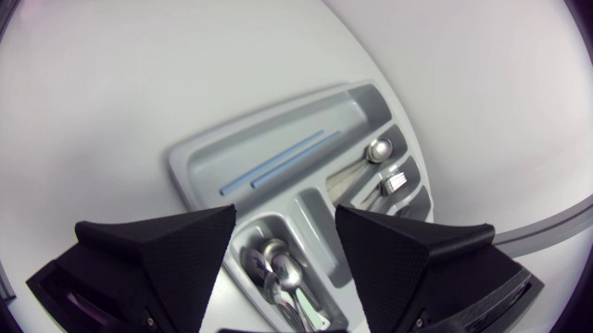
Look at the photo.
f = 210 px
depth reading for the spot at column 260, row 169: 238 mm
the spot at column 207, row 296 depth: 76 mm
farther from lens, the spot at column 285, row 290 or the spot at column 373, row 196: the spot at column 373, row 196
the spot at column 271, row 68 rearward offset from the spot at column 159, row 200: 133 mm
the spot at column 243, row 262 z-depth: 184 mm
